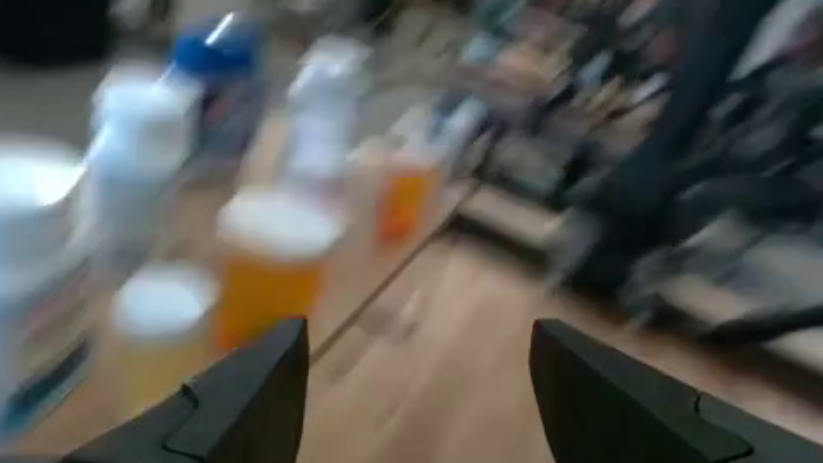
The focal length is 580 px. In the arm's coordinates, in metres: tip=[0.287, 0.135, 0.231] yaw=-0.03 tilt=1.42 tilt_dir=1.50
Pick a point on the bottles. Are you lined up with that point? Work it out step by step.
Bottles: pixel (272, 265)
Where the gripper would land if it went straight down: below the picture
Offset right in the picture ≈ -0.038 m
Offset up in the picture ≈ 0.094 m
Picture right, in the arm's axes = (cos(yaw), sin(yaw)) = (cos(-0.03), sin(-0.03)) = (1.000, -0.030)
Picture up, in the arm's axes = (-sin(yaw), cos(yaw)) = (0.030, 1.000)
Move = offset right * picture right + offset up * picture up = -0.038 * (1.000, -0.030) + 0.094 * (0.030, 1.000) = (-0.035, 0.095) m
Target = tip + move = (0.287, 0.135) + (-0.035, 0.095) = (0.252, 0.230) m
Length of the move = sqrt((-0.035)^2 + 0.095^2) = 0.101 m
Lined up (within 0.02 m)? 0.101 >= 0.02, so no
